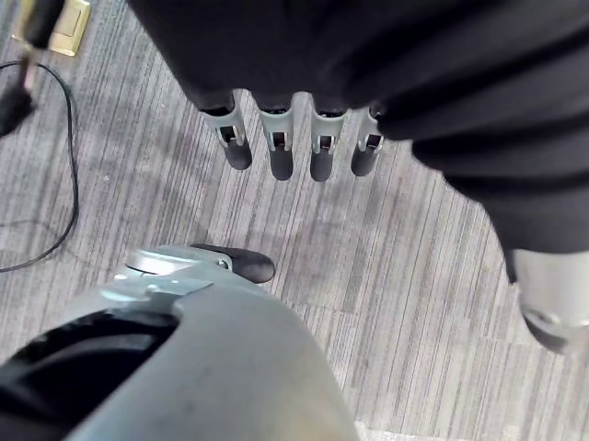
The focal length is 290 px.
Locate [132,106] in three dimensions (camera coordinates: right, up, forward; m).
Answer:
(-0.314, 0.246, 0.539)

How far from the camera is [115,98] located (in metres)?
0.53

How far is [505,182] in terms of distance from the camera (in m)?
0.08

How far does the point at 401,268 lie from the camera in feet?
2.17

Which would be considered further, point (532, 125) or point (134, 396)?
point (134, 396)

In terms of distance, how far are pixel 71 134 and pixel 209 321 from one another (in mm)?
589

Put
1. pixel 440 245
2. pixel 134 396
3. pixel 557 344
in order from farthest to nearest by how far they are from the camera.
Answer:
pixel 440 245, pixel 557 344, pixel 134 396

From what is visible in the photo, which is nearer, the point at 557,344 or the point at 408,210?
the point at 557,344

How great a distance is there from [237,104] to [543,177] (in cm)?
11.0

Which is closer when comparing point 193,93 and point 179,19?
point 179,19

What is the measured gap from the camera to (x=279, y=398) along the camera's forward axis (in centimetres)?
10.8

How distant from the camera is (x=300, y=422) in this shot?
0.11m

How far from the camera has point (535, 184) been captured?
0.07 m

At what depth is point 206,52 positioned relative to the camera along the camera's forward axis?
76 millimetres

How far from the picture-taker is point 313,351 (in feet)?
0.54

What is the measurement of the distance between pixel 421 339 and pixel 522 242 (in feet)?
2.23

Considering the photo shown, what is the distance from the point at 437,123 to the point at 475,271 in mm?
760

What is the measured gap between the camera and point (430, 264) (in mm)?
678

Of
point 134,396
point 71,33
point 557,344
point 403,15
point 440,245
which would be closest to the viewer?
point 403,15

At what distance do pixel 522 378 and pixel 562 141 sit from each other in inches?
38.45

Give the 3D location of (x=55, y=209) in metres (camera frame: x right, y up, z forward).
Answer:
(-0.448, 0.052, 0.526)

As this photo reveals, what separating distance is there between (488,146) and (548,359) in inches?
40.47

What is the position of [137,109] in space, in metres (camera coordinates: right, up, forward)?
(-0.306, 0.240, 0.541)
